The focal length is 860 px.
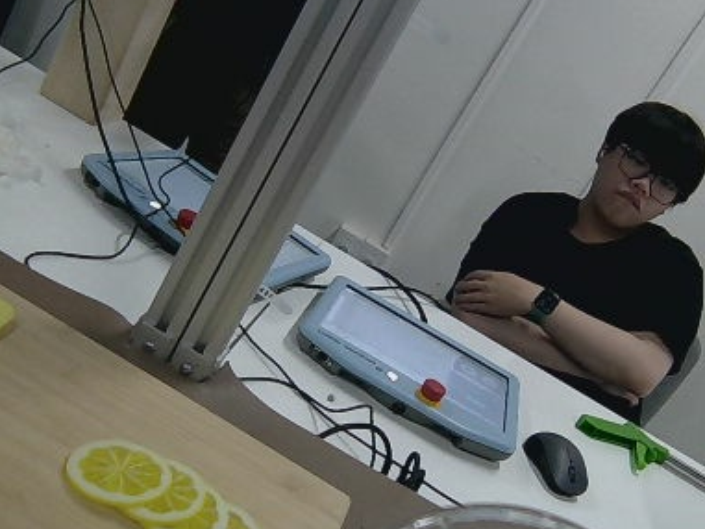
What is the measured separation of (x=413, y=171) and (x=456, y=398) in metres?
1.550

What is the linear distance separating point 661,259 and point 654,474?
514 millimetres

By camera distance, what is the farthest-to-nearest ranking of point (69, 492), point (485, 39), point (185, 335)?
1. point (485, 39)
2. point (185, 335)
3. point (69, 492)

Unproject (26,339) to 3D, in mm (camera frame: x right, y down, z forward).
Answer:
(-215, 50, 581)

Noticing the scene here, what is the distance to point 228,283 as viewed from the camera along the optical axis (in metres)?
0.626

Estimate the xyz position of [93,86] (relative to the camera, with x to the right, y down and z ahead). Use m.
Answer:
(-0.372, -0.257, 1.273)

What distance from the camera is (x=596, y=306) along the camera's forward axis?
5.213 ft

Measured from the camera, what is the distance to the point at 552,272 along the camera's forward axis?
162.2 centimetres

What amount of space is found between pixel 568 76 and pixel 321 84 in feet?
6.412

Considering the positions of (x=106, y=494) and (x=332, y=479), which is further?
(x=332, y=479)

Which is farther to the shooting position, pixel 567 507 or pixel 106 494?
pixel 567 507

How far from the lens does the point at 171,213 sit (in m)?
1.082

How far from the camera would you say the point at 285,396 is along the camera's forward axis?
91.4 centimetres

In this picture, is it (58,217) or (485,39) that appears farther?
(485,39)

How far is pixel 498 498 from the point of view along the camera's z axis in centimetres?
94.3

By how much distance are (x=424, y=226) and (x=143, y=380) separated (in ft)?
6.600

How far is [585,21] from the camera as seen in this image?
91.62 inches

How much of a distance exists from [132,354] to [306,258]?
54.9 centimetres

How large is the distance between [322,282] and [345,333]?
0.603ft

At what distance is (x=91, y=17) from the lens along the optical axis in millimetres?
1237

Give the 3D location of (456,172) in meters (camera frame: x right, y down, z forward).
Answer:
(0.305, -0.270, 2.512)

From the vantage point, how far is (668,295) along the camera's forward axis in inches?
61.83

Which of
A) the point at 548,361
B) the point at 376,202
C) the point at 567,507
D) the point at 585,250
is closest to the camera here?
the point at 567,507
